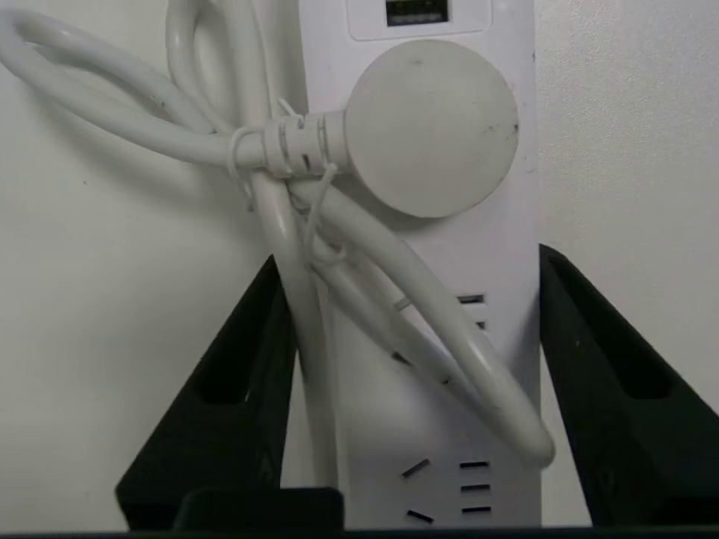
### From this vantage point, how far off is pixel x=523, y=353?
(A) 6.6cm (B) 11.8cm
B

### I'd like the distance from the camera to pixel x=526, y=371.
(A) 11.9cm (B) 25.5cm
A

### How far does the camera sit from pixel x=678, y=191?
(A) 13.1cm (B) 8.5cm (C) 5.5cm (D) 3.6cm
A

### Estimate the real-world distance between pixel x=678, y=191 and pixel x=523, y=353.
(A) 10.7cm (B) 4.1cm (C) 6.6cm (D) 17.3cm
C

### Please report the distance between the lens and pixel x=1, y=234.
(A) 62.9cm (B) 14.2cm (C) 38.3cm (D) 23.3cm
B

